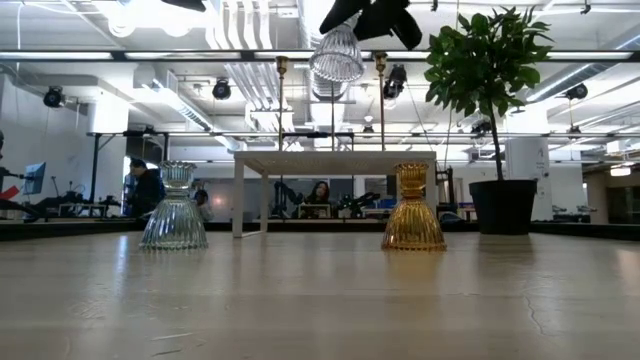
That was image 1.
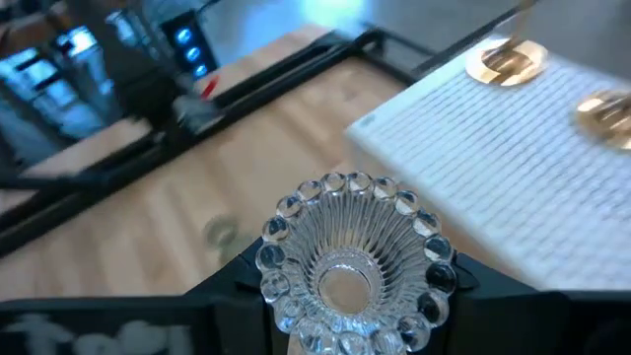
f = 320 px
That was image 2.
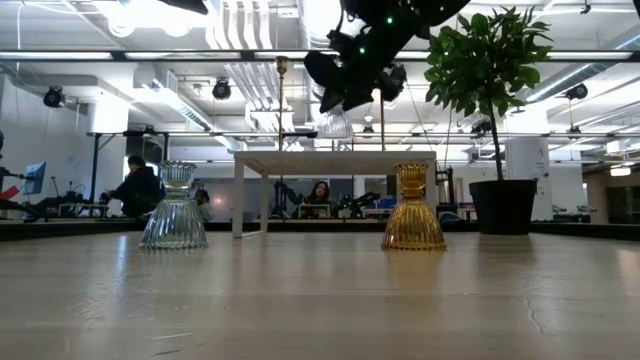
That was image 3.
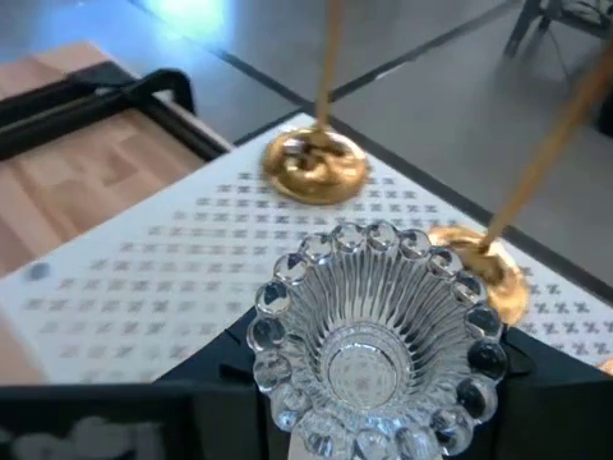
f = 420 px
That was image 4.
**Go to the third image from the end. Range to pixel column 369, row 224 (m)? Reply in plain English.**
Pixel column 369, row 224 sits about 0.076 metres away.

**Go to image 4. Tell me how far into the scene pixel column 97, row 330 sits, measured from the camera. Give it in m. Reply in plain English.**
Roughly 0.188 metres.

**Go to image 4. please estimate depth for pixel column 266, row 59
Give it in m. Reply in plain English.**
Roughly 2.264 metres.

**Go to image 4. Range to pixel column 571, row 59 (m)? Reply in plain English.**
Looks like 2.610 metres.

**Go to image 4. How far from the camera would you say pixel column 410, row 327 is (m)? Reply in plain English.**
About 0.073 metres from the camera.

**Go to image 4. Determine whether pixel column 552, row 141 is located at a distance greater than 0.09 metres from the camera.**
Yep.

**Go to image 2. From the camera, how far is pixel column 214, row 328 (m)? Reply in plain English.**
Roughly 0.036 metres.

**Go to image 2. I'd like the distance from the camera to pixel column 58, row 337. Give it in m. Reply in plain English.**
Maybe 0.033 metres.

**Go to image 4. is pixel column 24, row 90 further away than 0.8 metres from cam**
Nope.

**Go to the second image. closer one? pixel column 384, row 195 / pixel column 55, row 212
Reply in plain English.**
It's pixel column 384, row 195.

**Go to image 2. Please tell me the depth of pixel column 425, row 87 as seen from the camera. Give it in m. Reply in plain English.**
0.338 metres, roughly.

